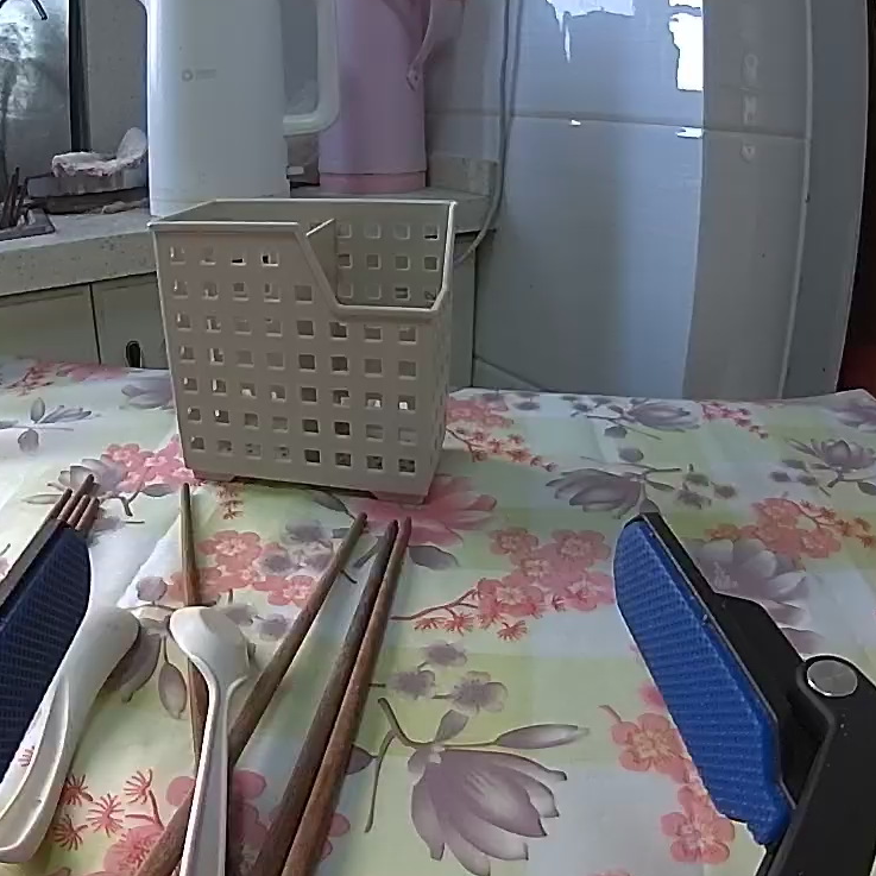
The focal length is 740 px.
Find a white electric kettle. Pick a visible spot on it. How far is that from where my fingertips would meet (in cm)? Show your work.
Where the fingertips would meet: pixel (360, 537), depth ≈ 12.9 cm
White electric kettle: pixel (218, 84), depth ≈ 67.7 cm
Ahead = object depth − fingertip depth = 67.7 − 12.9 = 54.8 cm
Right of the fingertips ≈ -13.3 cm
Down from the fingertips ≈ -28.0 cm
Total distance = √(ahead² + right² + down²) = √(54.8² + (-13.3)² + (-28.0)²) = 63.0 cm
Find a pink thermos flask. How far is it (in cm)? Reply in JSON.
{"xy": [380, 58], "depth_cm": 81.3}
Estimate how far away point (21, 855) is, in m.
0.163
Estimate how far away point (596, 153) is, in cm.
67.9
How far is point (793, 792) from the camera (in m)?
0.056
